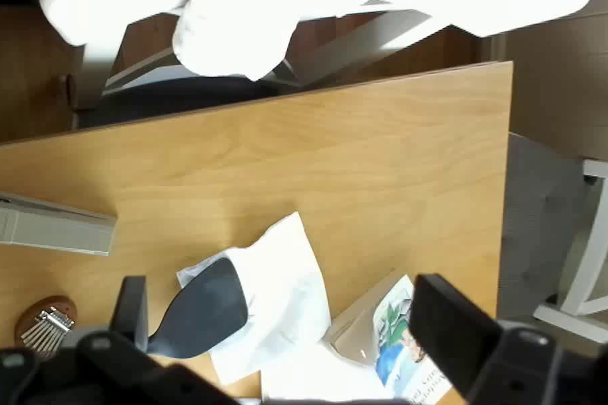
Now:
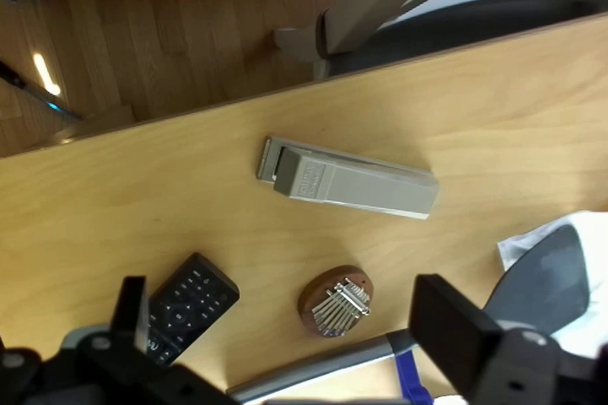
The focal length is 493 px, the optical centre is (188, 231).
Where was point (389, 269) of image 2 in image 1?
[91, 297]
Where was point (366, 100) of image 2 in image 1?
[57, 158]
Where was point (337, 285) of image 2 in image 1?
[42, 313]
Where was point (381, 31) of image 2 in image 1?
[108, 96]
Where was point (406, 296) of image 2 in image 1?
[106, 319]
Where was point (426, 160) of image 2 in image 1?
[112, 207]
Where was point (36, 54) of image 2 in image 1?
out of view
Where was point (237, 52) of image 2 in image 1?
[23, 94]
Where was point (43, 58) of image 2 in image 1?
out of view
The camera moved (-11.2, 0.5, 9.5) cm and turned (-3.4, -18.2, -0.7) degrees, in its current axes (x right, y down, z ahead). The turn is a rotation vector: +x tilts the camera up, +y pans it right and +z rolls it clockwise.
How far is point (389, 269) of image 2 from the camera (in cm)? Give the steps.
In image 1: (91, 297)
Lens distortion: small
With the camera's turn undone = (91, 297) rotated by (3.4, 18.2, 0.7) degrees = (249, 266)
Shift in x = 249 - 389 = -140 px
Pixels from centre = 249 - 188 = 61 px
Depth = (focal length * move right - pixels from centre * move ahead) / shift = (493 * (-11.2) - 61 * 9.5) / (-140) = (-5521.6 - 579.5) / (-140) = -6101.1 / (-140) = 43.6 cm
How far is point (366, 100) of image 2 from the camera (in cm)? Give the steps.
In image 1: (57, 158)
Lens distortion: small
With the camera's turn undone = (57, 158) rotated by (3.4, 18.2, 0.7) degrees = (217, 130)
Shift in x = 217 - 366 = -149 px
Pixels from centre = 217 - 188 = 29 px
Depth = (focal length * move right - pixels from centre * move ahead) / shift = (493 * (-11.2) - 29 * 9.5) / (-149) = (-5521.6 - 275.5) / (-149) = -5797.1 / (-149) = 38.9 cm
